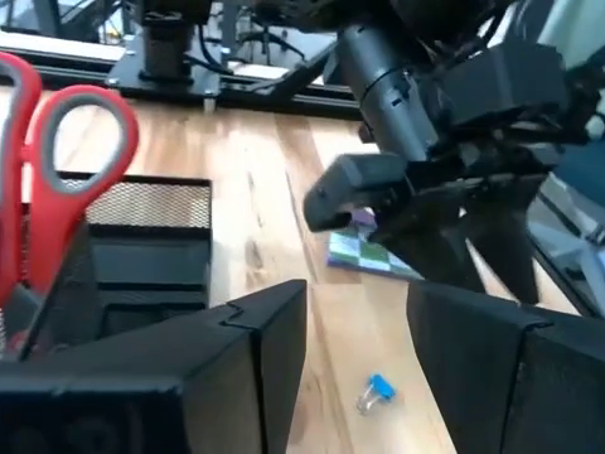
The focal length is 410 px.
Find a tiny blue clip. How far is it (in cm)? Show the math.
Location: (378, 392)
Opposite edges: (358, 410), (387, 381)
Apparent size = sqrt((387 - 358)^2 + (410 - 381)^2) = 41 px
True size: about 2.4 cm
Depth = focal length * true size / apparent size = 410 * 2.4 / 41 = 24.0 cm
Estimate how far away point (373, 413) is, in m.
0.234
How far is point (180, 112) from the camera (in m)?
0.483
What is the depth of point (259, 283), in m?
0.296
